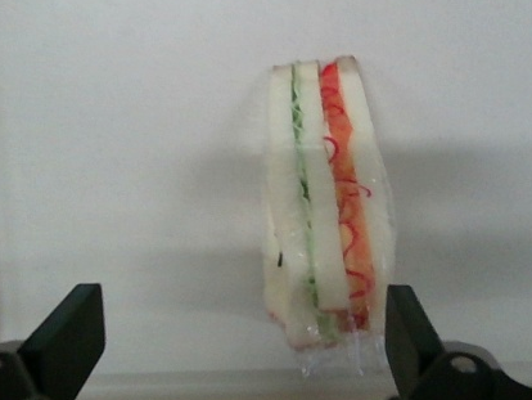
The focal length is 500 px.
What is the fingertip distance to the tray @ (66, 142), in millimetres? 173 mm.
What is the fingertip distance to the sandwich @ (324, 206), in millimetres? 55 mm.
